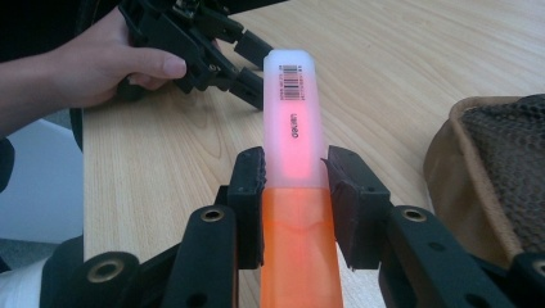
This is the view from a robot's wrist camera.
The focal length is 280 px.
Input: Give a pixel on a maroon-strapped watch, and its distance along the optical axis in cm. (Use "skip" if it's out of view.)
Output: skip
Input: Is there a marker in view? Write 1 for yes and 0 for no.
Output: 1
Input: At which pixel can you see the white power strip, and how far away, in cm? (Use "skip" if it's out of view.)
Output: skip
